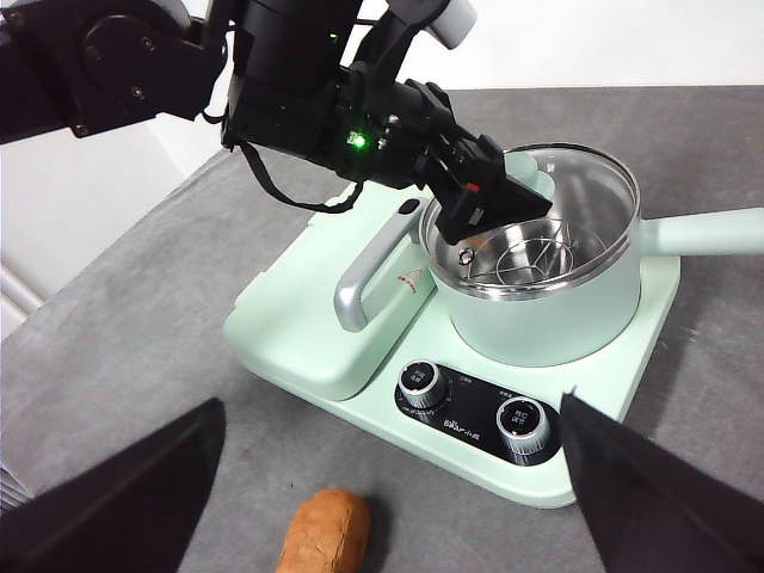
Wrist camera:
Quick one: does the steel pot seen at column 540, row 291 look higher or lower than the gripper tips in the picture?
higher
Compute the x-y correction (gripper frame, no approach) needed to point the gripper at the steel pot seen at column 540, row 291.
94mm right, 56mm down
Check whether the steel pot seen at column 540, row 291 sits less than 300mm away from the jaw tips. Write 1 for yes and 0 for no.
1
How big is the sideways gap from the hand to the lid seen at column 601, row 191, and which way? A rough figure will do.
153mm right
